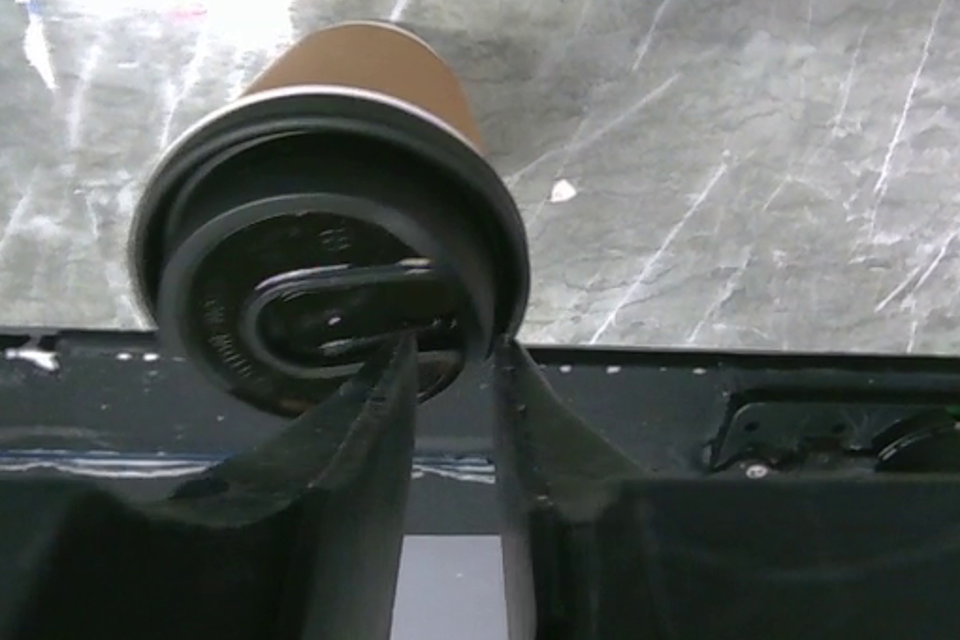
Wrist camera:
> Looking at the image, is the tan cup @ (375, 57) situated on the gripper's left or right?
Left.
> Is the gripper going to be short of the tan cup @ (375, 57) even after moving 12 cm in the direction it points?
No.
